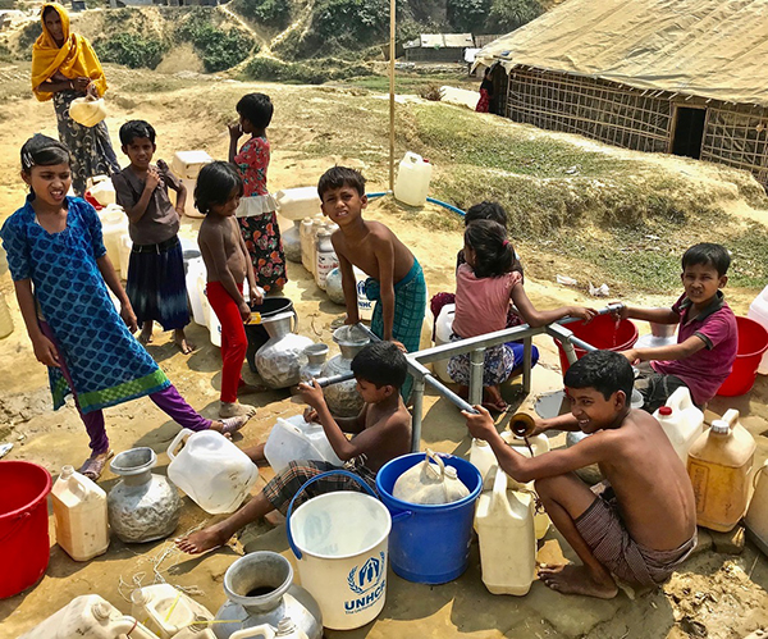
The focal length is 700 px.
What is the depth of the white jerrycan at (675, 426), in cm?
310.9
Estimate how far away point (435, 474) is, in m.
2.598
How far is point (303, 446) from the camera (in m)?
3.068
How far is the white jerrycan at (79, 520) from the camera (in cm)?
284.0
